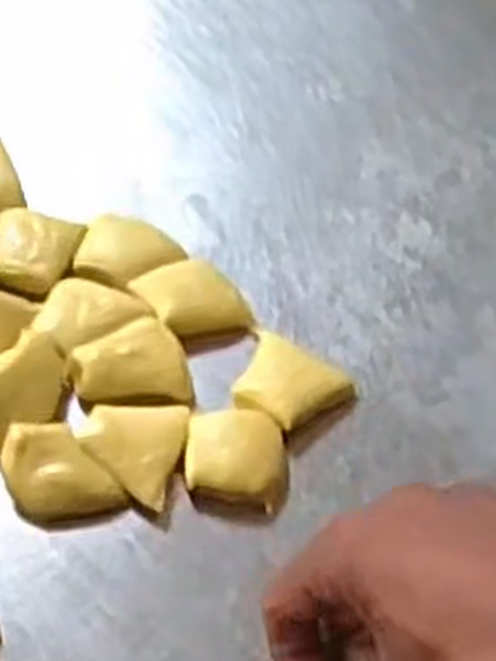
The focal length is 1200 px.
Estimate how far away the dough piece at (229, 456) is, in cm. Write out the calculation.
Edge pixels: (183, 458), (286, 458)
Actual size ≈ 4.0 cm
Apparent size = 286 - 183 = 103 px
Distance from the camera = focal length × actual size / apparent size = 1200 × 4.0 / 103 = 46.6 cm
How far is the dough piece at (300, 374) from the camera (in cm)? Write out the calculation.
Edge pixels: (256, 342), (354, 395)
Actual size ≈ 4.5 cm
Apparent size = √((354 - 256)² + (395 - 342)²) = 111 px
Distance from the camera = focal length × actual size / apparent size = 1200 × 4.5 / 111 = 48.6 cm
